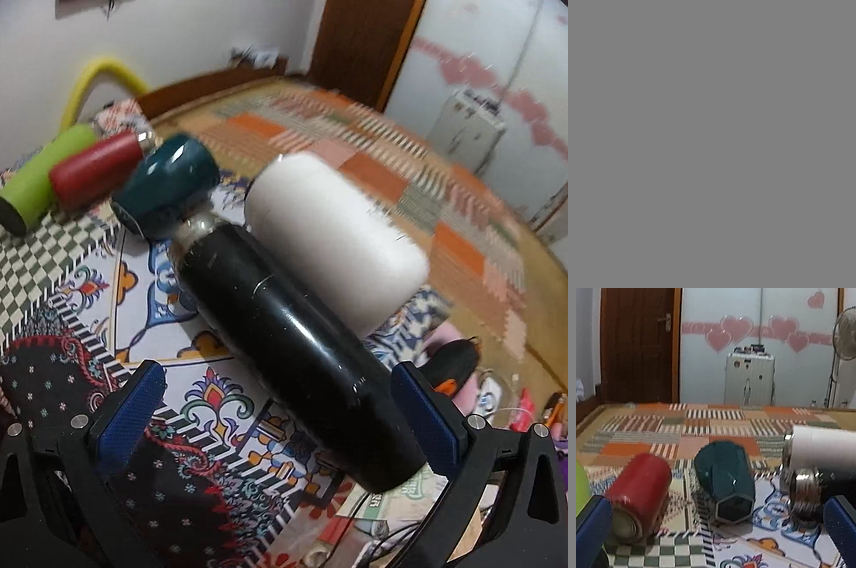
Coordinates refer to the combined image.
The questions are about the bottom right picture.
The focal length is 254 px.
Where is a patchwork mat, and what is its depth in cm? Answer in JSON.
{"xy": [718, 428], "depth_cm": 109.5}
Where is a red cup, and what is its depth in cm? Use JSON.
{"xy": [638, 496], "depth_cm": 23.0}
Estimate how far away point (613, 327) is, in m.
2.506
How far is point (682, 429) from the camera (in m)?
1.054
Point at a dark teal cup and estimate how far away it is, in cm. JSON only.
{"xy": [727, 485], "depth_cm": 25.7}
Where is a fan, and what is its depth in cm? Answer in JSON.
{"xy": [850, 333], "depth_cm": 161.9}
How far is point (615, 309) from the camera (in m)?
2.433
